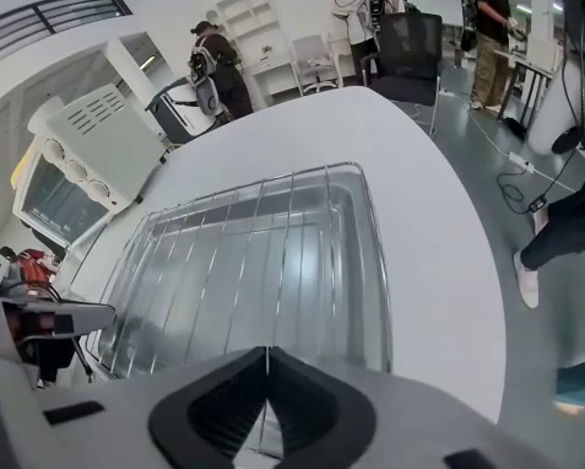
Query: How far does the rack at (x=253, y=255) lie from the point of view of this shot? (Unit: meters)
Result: 0.161
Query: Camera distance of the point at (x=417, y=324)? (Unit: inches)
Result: 3.8
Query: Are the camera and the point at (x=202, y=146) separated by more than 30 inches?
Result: no
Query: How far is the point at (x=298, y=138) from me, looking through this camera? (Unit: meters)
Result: 0.271
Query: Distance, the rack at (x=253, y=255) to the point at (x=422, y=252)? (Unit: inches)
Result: 5.4
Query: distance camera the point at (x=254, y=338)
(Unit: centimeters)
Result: 12.1
